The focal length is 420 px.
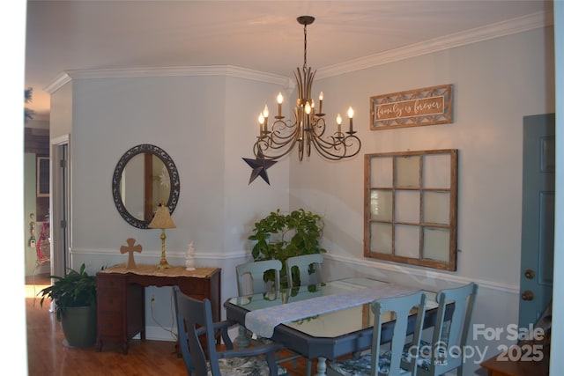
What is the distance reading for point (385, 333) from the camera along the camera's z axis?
2.35m

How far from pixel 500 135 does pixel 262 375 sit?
219 centimetres

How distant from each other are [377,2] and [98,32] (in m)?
1.92

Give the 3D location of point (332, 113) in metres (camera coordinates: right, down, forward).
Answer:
(0.48, -0.71, 4.04)

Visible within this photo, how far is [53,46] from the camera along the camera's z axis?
3229 millimetres

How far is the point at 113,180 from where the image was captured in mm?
4117

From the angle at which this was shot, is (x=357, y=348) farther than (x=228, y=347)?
No

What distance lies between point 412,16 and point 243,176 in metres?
2.15

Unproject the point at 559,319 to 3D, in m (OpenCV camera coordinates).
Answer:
(0.59, 0.28, 0.91)

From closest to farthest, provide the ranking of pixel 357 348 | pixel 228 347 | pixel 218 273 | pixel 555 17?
pixel 555 17
pixel 357 348
pixel 228 347
pixel 218 273

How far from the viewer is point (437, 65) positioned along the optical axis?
321 cm

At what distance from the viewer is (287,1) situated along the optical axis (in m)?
2.46

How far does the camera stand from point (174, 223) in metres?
4.06

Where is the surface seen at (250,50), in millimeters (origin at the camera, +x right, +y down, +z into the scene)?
(-255, -1120, 3447)

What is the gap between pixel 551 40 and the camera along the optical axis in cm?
262

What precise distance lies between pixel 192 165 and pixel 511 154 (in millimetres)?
2690

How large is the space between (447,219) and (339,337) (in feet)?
4.71

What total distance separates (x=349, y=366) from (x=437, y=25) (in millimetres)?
2298

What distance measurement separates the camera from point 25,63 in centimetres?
49

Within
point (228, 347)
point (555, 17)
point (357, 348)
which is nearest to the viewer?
point (555, 17)

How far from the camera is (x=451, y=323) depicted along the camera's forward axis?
246 centimetres

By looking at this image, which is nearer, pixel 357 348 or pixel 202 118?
pixel 357 348
